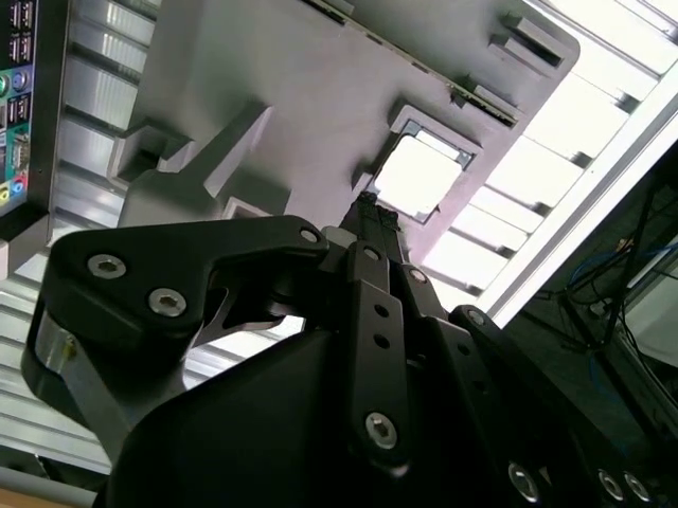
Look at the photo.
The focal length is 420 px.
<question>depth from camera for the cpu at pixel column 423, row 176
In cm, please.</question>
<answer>25.8 centimeters</answer>
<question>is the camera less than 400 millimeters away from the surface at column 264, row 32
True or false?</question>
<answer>True</answer>
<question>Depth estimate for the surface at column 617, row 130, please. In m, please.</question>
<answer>0.260 meters</answer>
